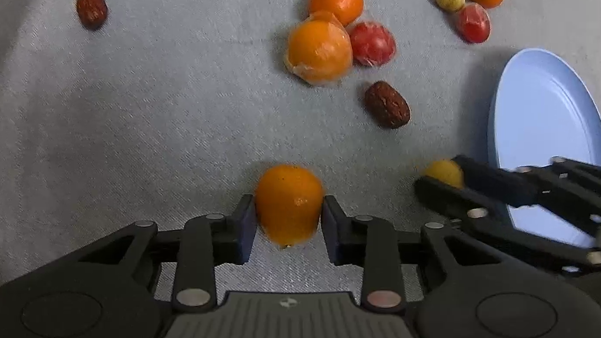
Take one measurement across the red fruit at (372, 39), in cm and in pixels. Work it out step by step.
Actual span ≈ 2.9 cm
Edge pixels: (369, 22), (377, 66)
Apparent span = √((377 − 369)² + (66 − 22)²) = 45 px
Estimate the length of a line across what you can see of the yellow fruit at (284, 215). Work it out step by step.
Actual span ≈ 3.8 cm
Edge pixels: (279, 244), (295, 166)
Apparent span = √((295 − 279)² + (244 − 166)²) = 80 px
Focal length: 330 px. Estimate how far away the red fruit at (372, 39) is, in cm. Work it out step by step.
Distance from the camera = focal length × actual span / apparent span = 330 × 2.9 / 45 = 21.3 cm
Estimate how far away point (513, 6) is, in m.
0.271
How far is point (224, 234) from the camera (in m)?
0.100
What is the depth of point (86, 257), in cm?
6.8
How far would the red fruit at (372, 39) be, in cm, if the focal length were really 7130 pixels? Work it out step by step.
Distance from the camera = focal length × actual span / apparent span = 7130 × 2.9 / 45 = 459.5 cm
